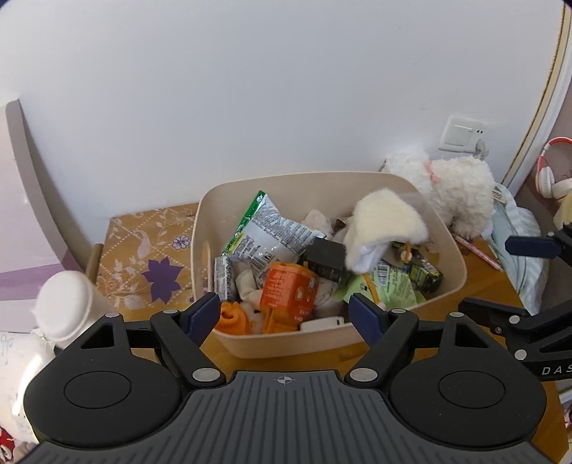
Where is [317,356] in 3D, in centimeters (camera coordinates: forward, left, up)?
(26.5, -4.6, -15.8)

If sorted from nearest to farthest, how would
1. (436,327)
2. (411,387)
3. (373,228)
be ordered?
(411,387)
(436,327)
(373,228)

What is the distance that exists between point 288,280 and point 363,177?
0.573 ft

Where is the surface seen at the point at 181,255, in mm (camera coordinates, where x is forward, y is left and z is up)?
(335, 153, -36)

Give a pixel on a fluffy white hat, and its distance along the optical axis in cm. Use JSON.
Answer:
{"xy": [384, 228], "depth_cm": 22.2}

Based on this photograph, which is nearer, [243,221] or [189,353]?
[189,353]

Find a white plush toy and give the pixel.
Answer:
[456, 191]

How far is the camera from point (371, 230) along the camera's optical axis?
0.229 m

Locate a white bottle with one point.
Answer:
(68, 309)

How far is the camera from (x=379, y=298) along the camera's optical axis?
248 millimetres

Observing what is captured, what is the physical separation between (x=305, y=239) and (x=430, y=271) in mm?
185

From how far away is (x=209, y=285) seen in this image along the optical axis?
26.6 centimetres

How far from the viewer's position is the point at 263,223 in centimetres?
27.5

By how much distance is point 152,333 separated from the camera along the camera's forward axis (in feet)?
0.267

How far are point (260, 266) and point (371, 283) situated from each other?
13.2cm

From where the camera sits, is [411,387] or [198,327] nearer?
[411,387]

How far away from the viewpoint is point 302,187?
0.977 feet

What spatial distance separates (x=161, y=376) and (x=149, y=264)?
1.024 ft

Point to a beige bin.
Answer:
[449, 246]

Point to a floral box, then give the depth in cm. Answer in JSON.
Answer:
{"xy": [143, 261], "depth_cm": 31.8}

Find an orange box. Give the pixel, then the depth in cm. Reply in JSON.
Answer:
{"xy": [288, 291], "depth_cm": 23.5}

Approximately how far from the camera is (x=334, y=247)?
26.5cm

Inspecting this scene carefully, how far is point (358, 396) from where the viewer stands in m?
0.048
